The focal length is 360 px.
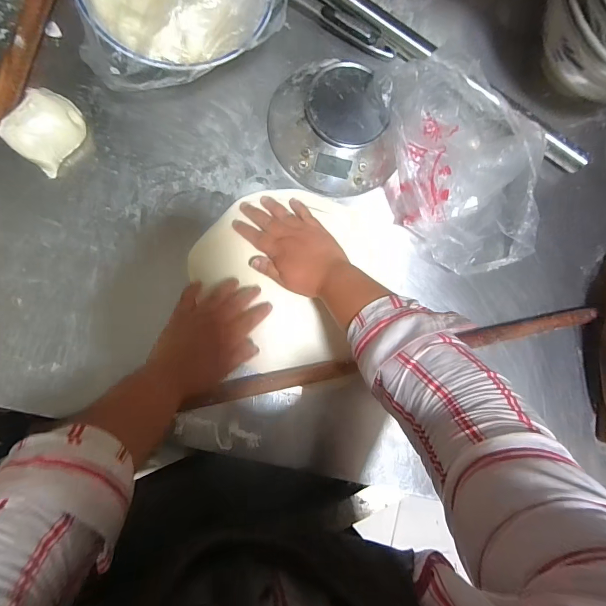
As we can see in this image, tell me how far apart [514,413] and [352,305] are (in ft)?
0.65

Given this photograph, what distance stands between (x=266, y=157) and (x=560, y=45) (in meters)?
0.41

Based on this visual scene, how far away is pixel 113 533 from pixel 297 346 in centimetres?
27.3

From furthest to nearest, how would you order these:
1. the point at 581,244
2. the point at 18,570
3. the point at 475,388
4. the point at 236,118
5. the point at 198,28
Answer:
the point at 581,244 > the point at 236,118 > the point at 198,28 > the point at 475,388 > the point at 18,570

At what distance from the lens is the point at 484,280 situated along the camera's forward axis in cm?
51.7

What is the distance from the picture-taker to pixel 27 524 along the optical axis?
227mm

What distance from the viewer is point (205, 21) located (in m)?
0.38

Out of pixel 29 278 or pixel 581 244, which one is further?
pixel 581 244

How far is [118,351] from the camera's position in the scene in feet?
1.47

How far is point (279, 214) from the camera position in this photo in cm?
46.5

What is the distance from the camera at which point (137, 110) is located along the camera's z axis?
474mm

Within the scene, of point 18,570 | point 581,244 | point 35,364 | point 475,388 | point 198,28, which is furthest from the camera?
point 581,244

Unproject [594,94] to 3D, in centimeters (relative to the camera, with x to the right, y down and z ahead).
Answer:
(39.2, -28.0, 47.7)

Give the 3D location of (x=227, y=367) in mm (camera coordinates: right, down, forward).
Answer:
(-89, 76, 416)

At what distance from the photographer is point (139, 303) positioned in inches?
17.96

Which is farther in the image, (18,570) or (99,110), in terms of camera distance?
(99,110)

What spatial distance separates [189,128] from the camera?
482 millimetres

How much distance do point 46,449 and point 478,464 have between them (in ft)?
1.03

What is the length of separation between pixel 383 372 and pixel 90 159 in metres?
0.45

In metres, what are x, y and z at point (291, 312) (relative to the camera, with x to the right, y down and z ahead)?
(-0.016, 0.013, 0.499)

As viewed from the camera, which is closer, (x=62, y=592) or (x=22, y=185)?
(x=62, y=592)

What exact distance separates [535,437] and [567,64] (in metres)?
0.51

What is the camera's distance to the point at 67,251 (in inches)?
17.70
